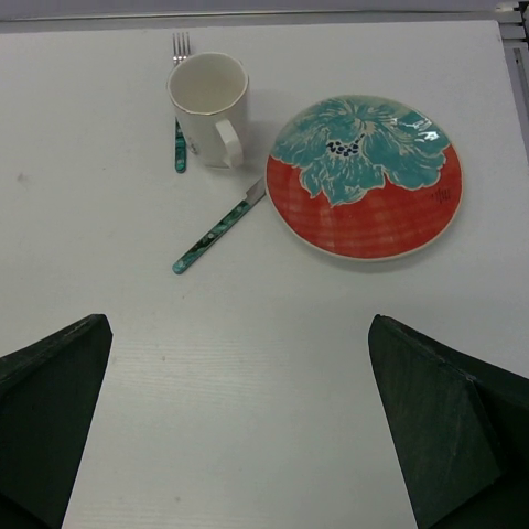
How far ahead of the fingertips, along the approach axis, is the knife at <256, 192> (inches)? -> The axial distance from the jaws to the knife at <256, 192> is 12.3 inches.
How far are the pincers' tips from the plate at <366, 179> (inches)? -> The distance from the fingertips to the plate at <366, 179> is 15.3 inches.
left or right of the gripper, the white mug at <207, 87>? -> In the photo, the white mug at <207, 87> is found to the left of the gripper.
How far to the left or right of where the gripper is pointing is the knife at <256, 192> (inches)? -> Relative to the jaws, the side-to-side position of the knife at <256, 192> is 0.8 inches right.
